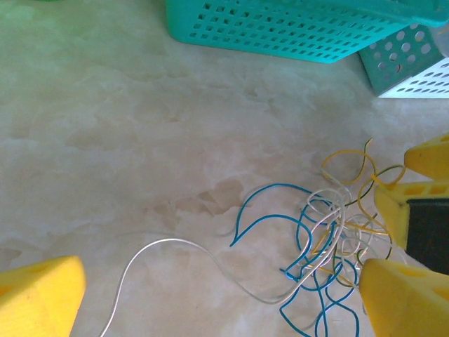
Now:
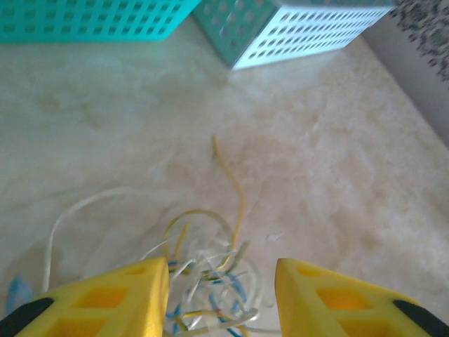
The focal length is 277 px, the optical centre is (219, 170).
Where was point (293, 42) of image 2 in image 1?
[442, 85]
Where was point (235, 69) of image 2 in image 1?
[380, 97]
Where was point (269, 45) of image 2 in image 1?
[419, 84]
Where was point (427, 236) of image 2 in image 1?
out of view
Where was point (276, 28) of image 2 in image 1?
[433, 72]
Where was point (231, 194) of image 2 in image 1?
[353, 192]
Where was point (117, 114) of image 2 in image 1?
[289, 110]
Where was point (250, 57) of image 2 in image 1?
[398, 91]
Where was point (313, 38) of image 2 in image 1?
out of view
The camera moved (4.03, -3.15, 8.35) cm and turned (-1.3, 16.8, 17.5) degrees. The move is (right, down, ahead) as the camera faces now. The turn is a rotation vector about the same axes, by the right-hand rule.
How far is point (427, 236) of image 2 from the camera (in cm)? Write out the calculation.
In image 1: out of view, so can't triangulate
Depth by eye ~ 32.5 cm
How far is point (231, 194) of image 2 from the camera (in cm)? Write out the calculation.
In image 1: (353, 192)
Lens distortion: small
With the camera's turn undone = (353, 192) rotated by (1.3, -16.8, -17.5) degrees = (263, 158)
Parallax in y = 158 - 194 = -36 px
Pixels from centre = 158 - 170 = -12 px
Depth = (focal length * move down - pixels from centre * move ahead) / parallax = (277 * (-3.15) - (-12) * 8.35) / (-36) = (-872.55 - (-100.2)) / (-36) = -772.35 / (-36) = 21.5 cm
